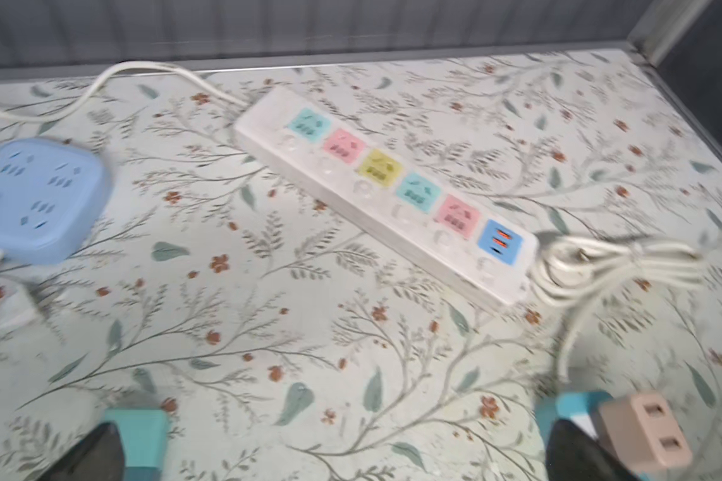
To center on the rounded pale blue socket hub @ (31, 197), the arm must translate left.
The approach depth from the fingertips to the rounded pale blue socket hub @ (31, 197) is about 25.5 centimeters.
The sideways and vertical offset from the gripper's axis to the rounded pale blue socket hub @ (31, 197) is 24.4 centimeters left and 6.5 centimeters down.
